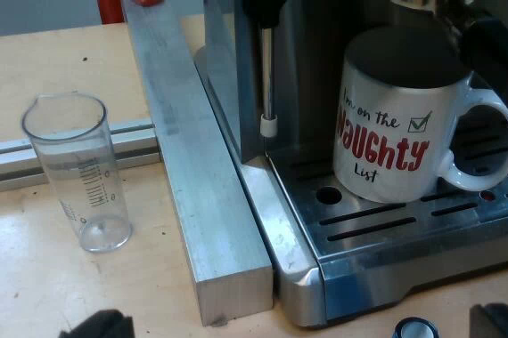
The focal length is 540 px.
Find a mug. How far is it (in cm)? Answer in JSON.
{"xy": [405, 95], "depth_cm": 31.9}
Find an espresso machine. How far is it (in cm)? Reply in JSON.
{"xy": [348, 253], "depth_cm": 35.3}
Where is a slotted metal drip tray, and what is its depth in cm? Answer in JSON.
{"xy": [365, 242], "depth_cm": 36.1}
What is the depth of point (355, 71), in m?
0.331
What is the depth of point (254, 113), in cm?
39.2
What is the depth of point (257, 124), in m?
0.399
